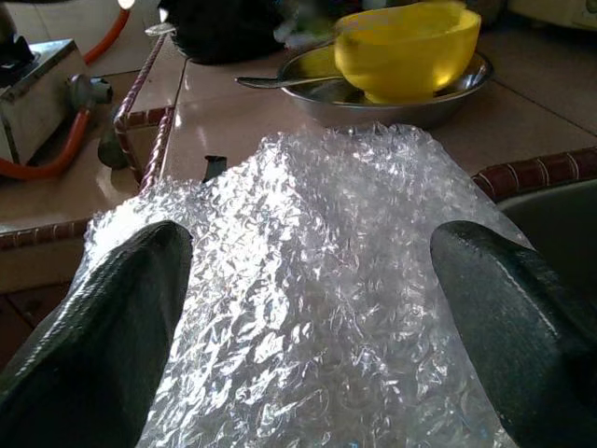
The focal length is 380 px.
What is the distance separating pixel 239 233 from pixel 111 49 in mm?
907

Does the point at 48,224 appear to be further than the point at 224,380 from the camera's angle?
Yes

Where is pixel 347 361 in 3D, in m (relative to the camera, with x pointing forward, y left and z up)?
(0.099, -0.014, -0.038)

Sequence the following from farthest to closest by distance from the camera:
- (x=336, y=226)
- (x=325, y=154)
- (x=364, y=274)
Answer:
1. (x=325, y=154)
2. (x=336, y=226)
3. (x=364, y=274)

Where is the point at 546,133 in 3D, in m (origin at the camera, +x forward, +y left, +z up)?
(0.249, -0.167, 0.058)

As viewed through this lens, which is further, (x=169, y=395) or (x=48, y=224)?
(x=48, y=224)

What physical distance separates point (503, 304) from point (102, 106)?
2.402 feet

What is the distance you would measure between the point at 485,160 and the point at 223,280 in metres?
0.183

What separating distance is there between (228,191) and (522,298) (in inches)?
5.66

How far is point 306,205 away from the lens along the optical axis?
158mm

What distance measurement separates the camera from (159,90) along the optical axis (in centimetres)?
40.2

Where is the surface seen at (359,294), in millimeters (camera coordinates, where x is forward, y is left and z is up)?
(115, -19, -23)

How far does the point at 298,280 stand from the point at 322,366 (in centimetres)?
3.2

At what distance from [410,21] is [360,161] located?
0.669 feet

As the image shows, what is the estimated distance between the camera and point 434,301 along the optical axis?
0.110 m

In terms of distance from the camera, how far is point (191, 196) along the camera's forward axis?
7.61 inches

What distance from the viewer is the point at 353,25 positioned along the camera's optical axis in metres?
0.293

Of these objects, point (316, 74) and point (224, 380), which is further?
point (316, 74)

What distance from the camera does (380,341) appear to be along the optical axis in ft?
0.334

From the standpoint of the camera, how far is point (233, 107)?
33.4 cm

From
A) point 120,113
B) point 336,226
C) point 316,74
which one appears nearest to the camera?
point 336,226

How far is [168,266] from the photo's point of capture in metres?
0.085

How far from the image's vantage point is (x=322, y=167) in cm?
17.8
